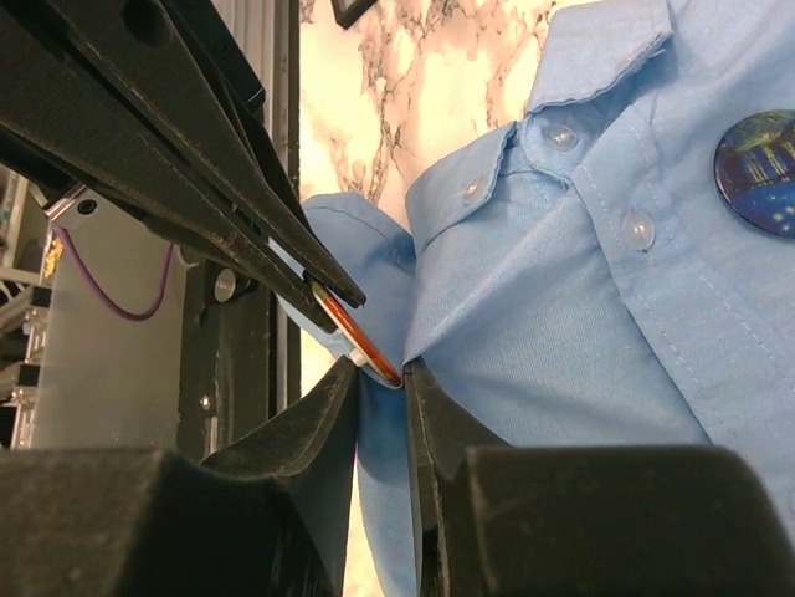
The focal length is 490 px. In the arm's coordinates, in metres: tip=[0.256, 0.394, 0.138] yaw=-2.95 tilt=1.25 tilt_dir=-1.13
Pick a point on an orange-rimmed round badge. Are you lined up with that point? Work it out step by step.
Orange-rimmed round badge: at (365, 353)
Going straight down, the gripper lands at: (535, 397)
Offset right in the image: about 0.007 m, ignoring height (the point only appears left of the landing spot because of the viewpoint)
Offset up in the image: about 0.001 m
Image right, in the arm's axes = (cos(yaw), sin(yaw)) = (cos(-2.95), sin(-2.95)) = (-0.982, -0.190)
Image up, in the arm's axes = (-sin(yaw), cos(yaw)) = (0.190, -0.982)
Move = offset right * image right + offset up * image up = 0.007 * (-0.982, -0.190) + 0.001 * (0.190, -0.982) = (-0.007, -0.002) m
Target = tip + move = (0.256, 0.394) + (-0.007, -0.002) = (0.249, 0.392) m
Length of the move = sqrt((-0.007)^2 + (-0.002)^2) = 0.007 m
Lined up (within 0.02 m)? 0.007 < 0.02, so yes
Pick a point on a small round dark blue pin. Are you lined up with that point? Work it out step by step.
Small round dark blue pin: at (754, 154)
Going straight down, the gripper lands at: (535, 397)
Offset right in the image: about 0.105 m
Offset up in the image: about 0.070 m
Image right, in the arm's axes = (cos(yaw), sin(yaw)) = (cos(-2.95), sin(-2.95)) = (-0.982, -0.190)
Image up, in the arm's axes = (-sin(yaw), cos(yaw)) = (0.190, -0.982)
Move = offset right * image right + offset up * image up = 0.105 * (-0.982, -0.190) + 0.070 * (0.190, -0.982) = (-0.090, -0.089) m
Target = tip + move = (0.256, 0.394) + (-0.090, -0.089) = (0.166, 0.305) m
Length of the move = sqrt((-0.090)^2 + (-0.089)^2) = 0.127 m
Lined up (within 0.02 m)? 0.127 >= 0.02, so no
